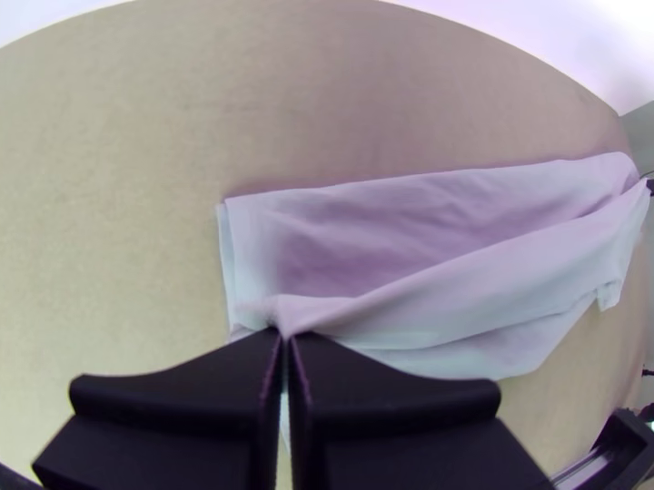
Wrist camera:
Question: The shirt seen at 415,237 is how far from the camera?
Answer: approx. 8.6 in

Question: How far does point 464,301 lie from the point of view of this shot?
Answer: approx. 7.2 in

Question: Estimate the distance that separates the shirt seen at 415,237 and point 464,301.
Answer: approx. 2.3 in

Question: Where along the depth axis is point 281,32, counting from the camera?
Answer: approx. 8.5 in

